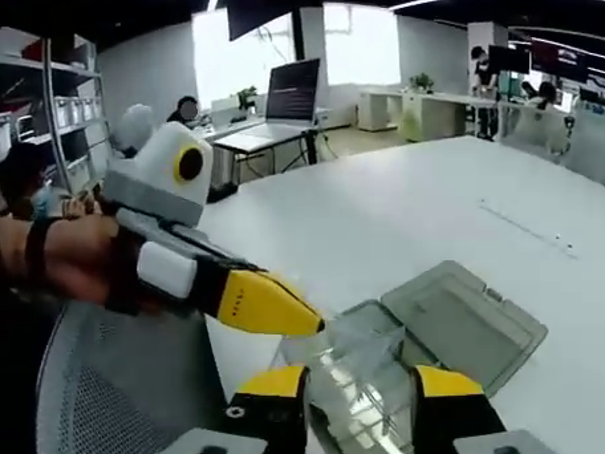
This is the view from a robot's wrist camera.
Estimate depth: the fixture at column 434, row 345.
23.9 centimetres
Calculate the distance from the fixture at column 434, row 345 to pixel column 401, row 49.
586.2 centimetres
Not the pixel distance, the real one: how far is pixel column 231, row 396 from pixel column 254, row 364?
4.9 centimetres
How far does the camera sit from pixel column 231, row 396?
25.9 centimetres
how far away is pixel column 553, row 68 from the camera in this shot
157.5 centimetres
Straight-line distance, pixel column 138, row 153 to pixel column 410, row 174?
71.0 centimetres
